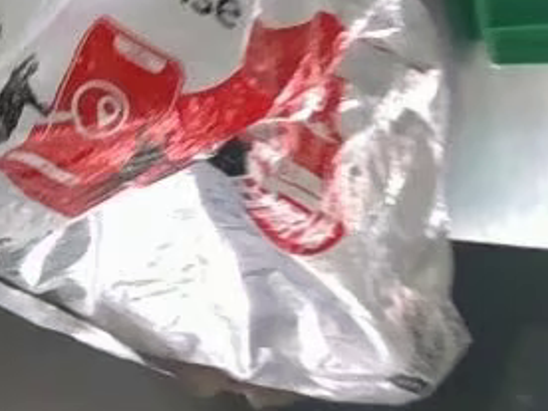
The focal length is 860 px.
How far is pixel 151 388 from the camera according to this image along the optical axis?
1.003ft

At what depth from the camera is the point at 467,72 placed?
0.59 m

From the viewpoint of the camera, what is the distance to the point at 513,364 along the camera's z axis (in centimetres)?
35.8

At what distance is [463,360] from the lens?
0.37 metres

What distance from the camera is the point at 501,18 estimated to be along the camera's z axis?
61.2 centimetres

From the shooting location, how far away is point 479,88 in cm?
60.7
